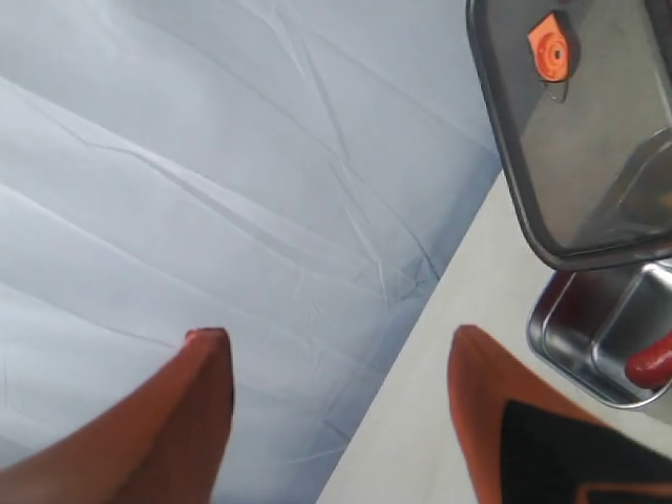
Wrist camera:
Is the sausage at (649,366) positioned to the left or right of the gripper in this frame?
right

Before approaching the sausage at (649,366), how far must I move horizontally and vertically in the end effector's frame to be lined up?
22 centimetres to the right / 15 centimetres down

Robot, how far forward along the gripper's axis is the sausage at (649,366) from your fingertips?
about 21 centimetres

